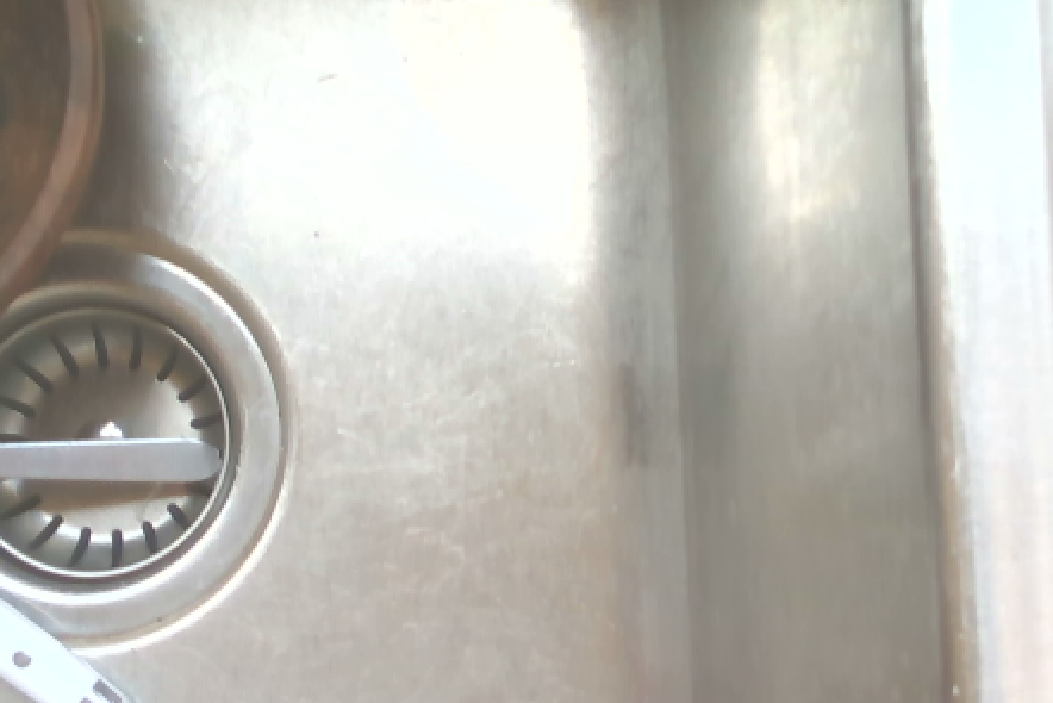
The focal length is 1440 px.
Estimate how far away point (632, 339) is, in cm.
40.0
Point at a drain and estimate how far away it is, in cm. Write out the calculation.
Pixel: (84, 375)
Edges: (78, 310), (109, 575)
Apparent size = sqrt((109 - 78)^2 + (575 - 310)^2) = 267 px
True size: about 7.4 cm
Depth = focal length * true size / apparent size = 1440 * 7.4 / 267 = 39.9 cm
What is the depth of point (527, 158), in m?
0.407
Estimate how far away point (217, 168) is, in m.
0.407
